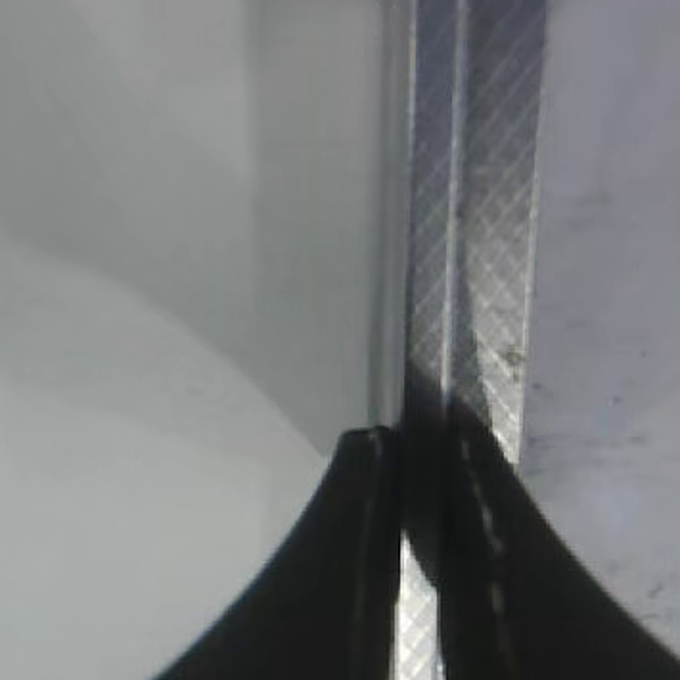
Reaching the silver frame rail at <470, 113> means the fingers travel 0.6 centimeters right, 5.1 centimeters up and 1.1 centimeters forward.
